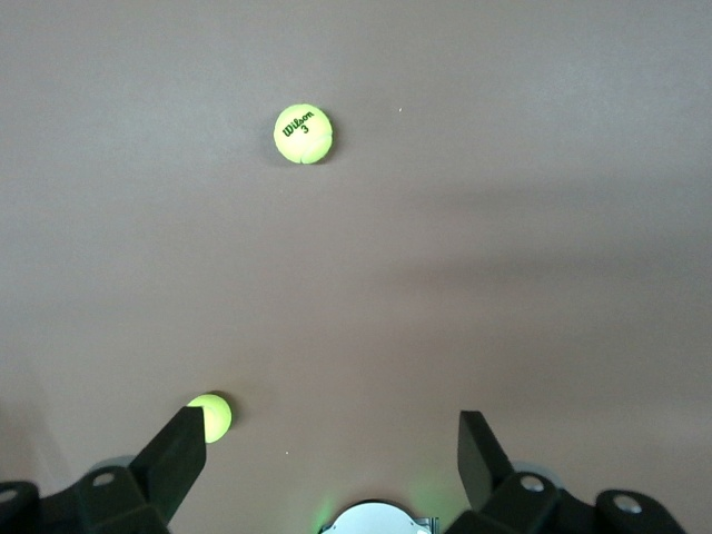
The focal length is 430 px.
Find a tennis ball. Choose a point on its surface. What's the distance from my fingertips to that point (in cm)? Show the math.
Where the fingertips would meet: pixel (332, 434), depth ≈ 16.4 cm
Tennis ball: pixel (303, 128), depth ≈ 48.7 cm
Forward = object depth − fingertip depth = 48.7 − 16.4 = 32.3 cm
Right of the fingertips ≈ -5.3 cm
Down from the fingertips ≈ -22.4 cm
Straight-line distance = √(forward² + right² + down²) = √(32.3² + (-5.3)² + (-22.4)²) = 39.7 cm
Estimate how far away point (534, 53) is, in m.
0.521
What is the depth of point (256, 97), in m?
0.535
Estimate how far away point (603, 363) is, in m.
0.631
